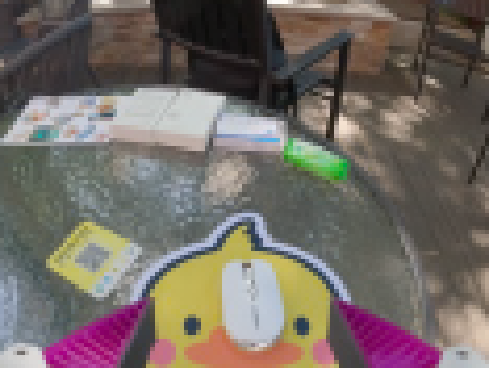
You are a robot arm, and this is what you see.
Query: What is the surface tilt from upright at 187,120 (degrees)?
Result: 88
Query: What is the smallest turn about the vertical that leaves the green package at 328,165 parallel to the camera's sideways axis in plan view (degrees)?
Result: 23
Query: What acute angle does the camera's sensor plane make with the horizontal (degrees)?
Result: 48
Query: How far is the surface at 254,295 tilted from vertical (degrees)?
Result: 80
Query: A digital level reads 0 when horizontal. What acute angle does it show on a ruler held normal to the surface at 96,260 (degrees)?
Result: 90
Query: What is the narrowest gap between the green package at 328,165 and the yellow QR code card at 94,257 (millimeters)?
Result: 236
